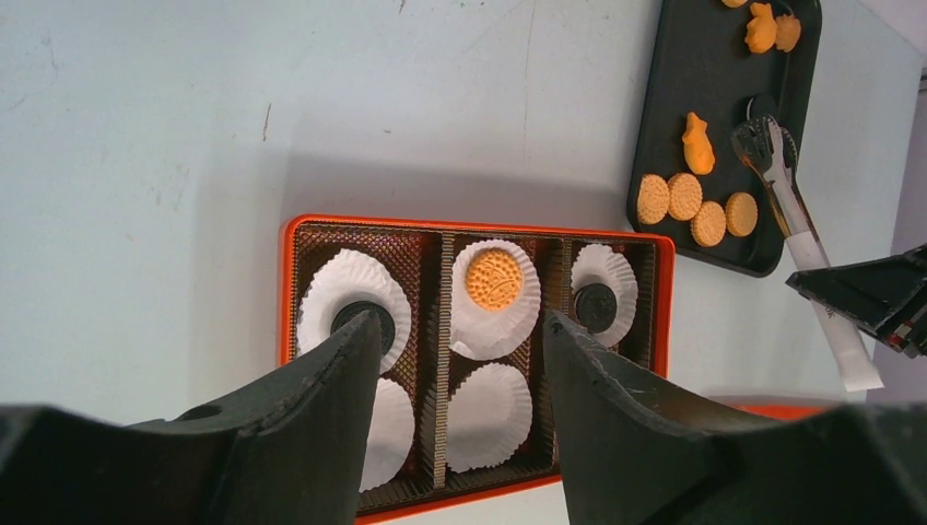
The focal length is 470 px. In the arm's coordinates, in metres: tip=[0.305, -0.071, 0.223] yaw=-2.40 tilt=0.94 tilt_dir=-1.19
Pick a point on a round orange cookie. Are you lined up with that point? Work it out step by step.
Round orange cookie: at (493, 272)
Spot straight below the gripper: (338, 282)
Offset right in the picture ≈ 0.122 m
Offset up in the picture ≈ 0.005 m
Picture right, in the arm's axes = (cos(yaw), sin(yaw)) = (cos(-2.40), sin(-2.40)) = (-0.737, -0.675)
Picture up, in the arm's axes = (-sin(yaw), cos(yaw)) = (0.675, -0.737)
Move = offset right · picture right + offset up · picture up = 0.122 · (-0.737, -0.675) + 0.005 · (0.675, -0.737) = (-0.087, -0.086) m
New position = tip + move = (0.305, -0.071) + (-0.087, -0.086) = (0.218, -0.157) m
Length of the move = √((-0.087)² + (-0.086)²) = 0.122 m
Lined up (within 0.02 m)? 0.122 ≥ 0.02, so no
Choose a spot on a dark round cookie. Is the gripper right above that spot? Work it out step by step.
Dark round cookie: at (597, 301)
Spot straight below the gripper: (338, 282)
Offset right in the picture ≈ 0.230 m
Offset up in the picture ≈ -0.024 m
Picture right, in the arm's axes = (cos(yaw), sin(yaw)) = (cos(-2.40), sin(-2.40)) = (-0.737, -0.675)
Picture up, in the arm's axes = (-sin(yaw), cos(yaw)) = (0.675, -0.737)
Move = offset right · picture right + offset up · picture up = 0.230 · (-0.737, -0.675) + (-0.024) · (0.675, -0.737) = (-0.186, -0.138) m
New position = tip + move = (0.305, -0.071) + (-0.186, -0.138) = (0.119, -0.209) m
Length of the move = √((-0.186)² + (-0.138)²) = 0.232 m
Lined up (within 0.02 m)? 0.232 ≥ 0.02, so no
